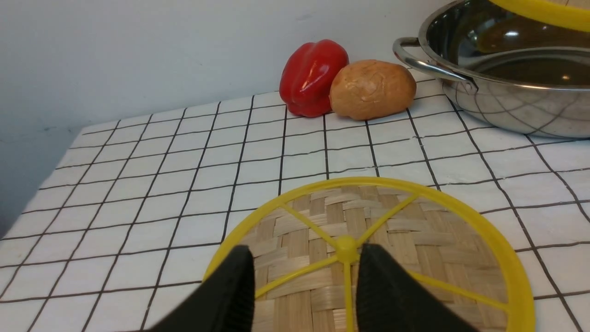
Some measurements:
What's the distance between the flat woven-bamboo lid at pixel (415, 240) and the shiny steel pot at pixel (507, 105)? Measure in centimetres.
16.8
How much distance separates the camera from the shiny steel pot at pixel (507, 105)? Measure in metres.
0.378
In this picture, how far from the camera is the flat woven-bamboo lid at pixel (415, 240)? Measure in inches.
11.9
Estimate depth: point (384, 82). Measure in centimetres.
44.2
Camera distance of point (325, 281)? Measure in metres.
0.291
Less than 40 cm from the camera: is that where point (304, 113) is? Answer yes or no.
no
